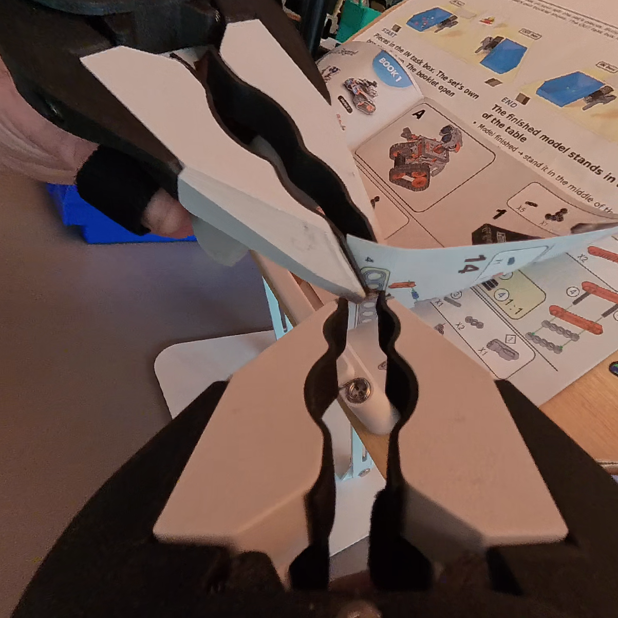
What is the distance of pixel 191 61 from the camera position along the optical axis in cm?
16.6

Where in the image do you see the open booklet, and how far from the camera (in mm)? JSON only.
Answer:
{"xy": [564, 317], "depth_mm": 159}

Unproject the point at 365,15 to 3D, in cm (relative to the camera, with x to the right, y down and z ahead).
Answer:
(39.4, -183.2, 274.1)

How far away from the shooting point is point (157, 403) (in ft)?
1.15

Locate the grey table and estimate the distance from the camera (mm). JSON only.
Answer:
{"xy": [3, 381], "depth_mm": 335}

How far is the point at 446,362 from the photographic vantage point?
0.314ft

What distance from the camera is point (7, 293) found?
404 mm

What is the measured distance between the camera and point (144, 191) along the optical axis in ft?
0.49

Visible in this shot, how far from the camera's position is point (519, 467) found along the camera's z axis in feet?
0.22

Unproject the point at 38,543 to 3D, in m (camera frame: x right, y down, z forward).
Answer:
(-0.155, 0.139, 0.257)

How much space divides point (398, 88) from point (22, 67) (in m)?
0.20

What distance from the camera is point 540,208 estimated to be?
7.37 inches

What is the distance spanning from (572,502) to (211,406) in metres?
0.07

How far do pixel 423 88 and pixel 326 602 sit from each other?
0.954ft

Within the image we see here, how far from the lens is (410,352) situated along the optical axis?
101 mm
